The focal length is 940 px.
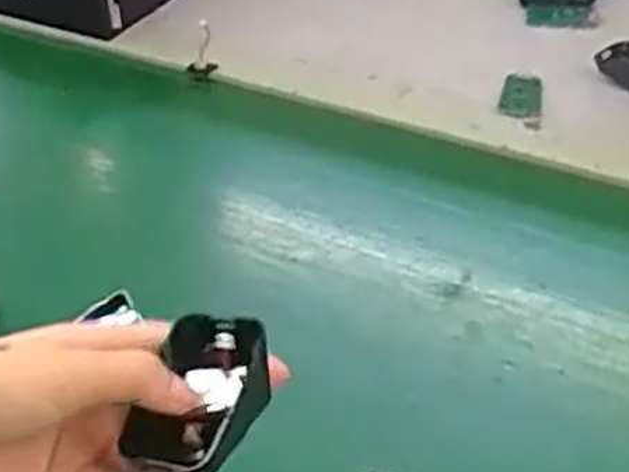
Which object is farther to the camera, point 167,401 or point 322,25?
point 322,25

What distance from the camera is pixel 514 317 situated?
590mm

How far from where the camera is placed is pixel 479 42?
84.9 cm

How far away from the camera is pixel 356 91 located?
833 mm

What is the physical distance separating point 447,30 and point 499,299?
35.8 cm

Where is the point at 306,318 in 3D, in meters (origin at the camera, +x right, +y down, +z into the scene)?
(-0.006, 0.052, 0.597)

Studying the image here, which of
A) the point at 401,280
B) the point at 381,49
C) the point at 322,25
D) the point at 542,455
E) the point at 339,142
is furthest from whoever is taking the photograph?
the point at 322,25

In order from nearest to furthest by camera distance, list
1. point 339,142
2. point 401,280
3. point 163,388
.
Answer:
1. point 163,388
2. point 401,280
3. point 339,142

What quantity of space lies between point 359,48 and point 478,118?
0.587 feet

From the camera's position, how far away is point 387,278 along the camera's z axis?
62.3 cm

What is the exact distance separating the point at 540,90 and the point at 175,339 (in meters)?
0.501

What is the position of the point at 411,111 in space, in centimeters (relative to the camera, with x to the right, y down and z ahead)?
(8.0, -10.4, 79.2)

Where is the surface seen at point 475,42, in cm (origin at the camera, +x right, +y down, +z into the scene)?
(14.3, -17.3, 84.7)

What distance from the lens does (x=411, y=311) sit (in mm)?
603

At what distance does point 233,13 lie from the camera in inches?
38.48

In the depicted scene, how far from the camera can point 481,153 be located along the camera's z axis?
745 millimetres

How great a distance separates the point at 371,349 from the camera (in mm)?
582

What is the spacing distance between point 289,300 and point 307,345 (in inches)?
1.60

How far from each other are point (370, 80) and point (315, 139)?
79 millimetres

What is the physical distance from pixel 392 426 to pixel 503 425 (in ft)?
0.203

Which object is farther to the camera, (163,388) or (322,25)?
(322,25)

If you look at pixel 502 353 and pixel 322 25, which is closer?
pixel 502 353

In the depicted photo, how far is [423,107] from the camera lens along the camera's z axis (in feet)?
2.591
